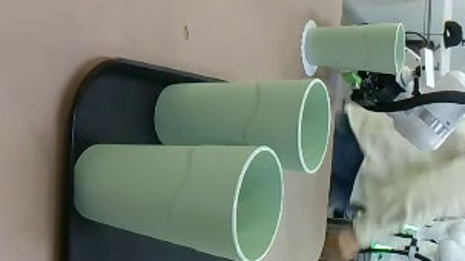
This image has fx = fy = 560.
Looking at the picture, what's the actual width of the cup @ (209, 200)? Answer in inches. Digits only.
2.8
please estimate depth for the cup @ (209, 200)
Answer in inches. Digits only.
14.7
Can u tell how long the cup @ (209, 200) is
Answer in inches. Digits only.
6.7
